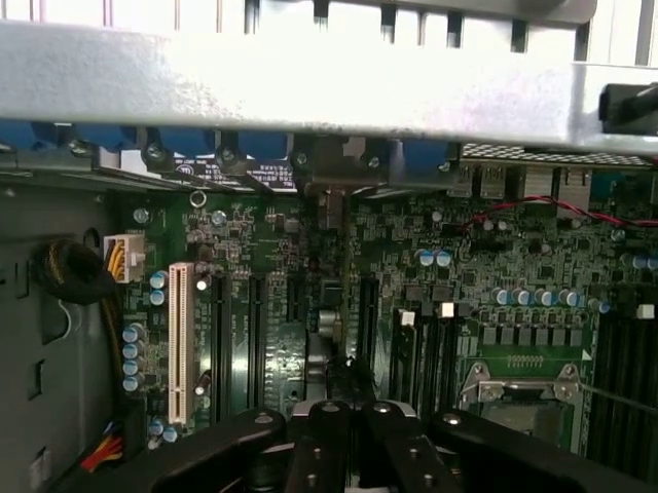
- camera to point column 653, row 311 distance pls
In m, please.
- 0.222 meters.
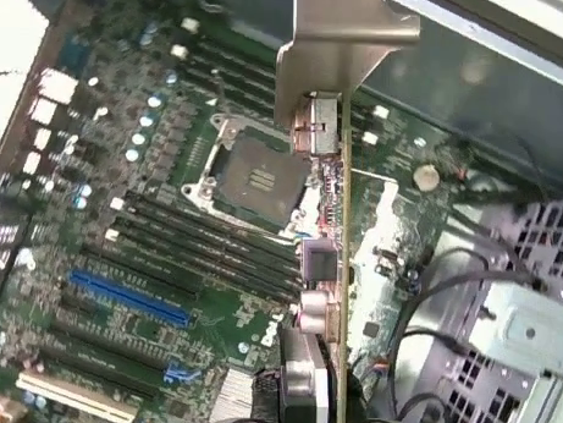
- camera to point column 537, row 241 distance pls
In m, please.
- 0.359 meters.
